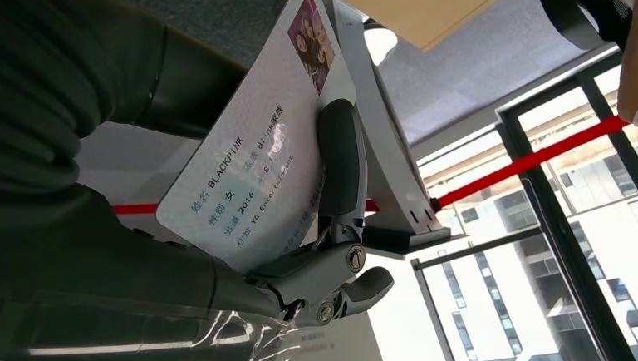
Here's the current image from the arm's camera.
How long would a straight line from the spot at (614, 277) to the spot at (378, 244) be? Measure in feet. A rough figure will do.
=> Approximately 9ft
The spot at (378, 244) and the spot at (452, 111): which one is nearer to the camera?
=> The spot at (378, 244)
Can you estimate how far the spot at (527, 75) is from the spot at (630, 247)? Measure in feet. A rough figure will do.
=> Approximately 5ft
